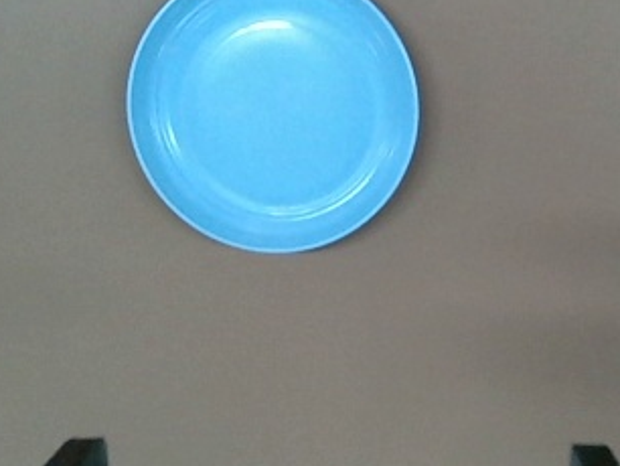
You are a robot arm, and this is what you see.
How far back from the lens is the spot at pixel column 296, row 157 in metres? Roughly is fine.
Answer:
about 0.56 m
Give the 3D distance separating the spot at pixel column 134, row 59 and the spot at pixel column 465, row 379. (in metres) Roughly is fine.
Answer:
about 0.33 m
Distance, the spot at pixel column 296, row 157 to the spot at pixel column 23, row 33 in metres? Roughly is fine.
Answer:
about 0.21 m
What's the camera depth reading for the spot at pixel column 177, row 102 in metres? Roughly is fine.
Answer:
about 0.56 m
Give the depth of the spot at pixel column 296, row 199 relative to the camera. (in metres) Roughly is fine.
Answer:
about 0.57 m
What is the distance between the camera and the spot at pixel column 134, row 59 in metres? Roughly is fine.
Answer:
about 0.54 m
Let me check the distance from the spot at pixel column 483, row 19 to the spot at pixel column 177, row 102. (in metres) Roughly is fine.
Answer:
about 0.22 m
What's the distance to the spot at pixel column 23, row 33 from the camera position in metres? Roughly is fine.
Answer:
about 0.57 m
